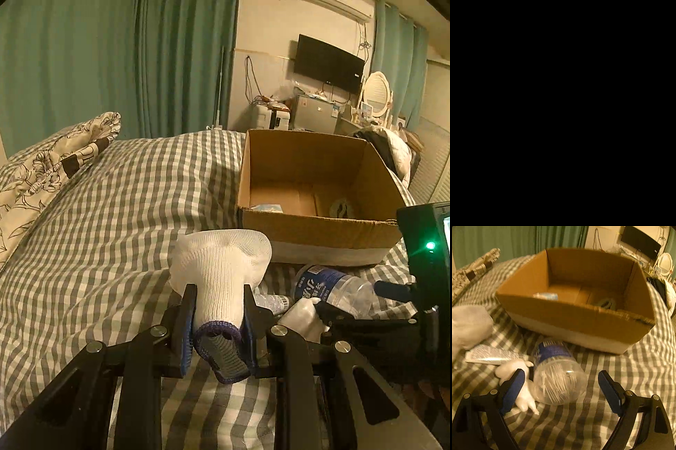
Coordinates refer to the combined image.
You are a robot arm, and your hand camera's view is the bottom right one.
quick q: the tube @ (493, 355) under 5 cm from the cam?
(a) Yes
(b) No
(b) No
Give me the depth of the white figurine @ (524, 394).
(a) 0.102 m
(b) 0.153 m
(a) 0.102 m
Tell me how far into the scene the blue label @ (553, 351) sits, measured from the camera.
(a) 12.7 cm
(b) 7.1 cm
(a) 12.7 cm
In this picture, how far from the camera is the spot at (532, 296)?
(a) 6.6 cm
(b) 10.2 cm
(b) 10.2 cm
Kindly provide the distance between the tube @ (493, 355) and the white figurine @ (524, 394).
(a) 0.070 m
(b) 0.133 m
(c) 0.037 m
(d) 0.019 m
(a) 0.070 m
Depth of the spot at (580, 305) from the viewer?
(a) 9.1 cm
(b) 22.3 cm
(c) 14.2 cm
(a) 9.1 cm
